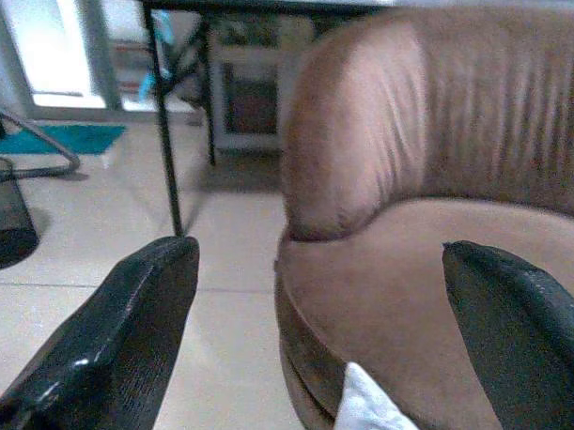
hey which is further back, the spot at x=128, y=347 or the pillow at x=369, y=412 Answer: The pillow at x=369, y=412 is farther.
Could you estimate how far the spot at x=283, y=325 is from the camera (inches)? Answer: 25.1 in.
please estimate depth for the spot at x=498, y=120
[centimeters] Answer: Around 71.5 cm.
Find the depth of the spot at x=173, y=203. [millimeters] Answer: About 1119 mm.
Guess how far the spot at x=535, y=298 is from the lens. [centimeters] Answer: Roughly 6.8 cm from the viewpoint.
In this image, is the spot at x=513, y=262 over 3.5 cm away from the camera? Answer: yes
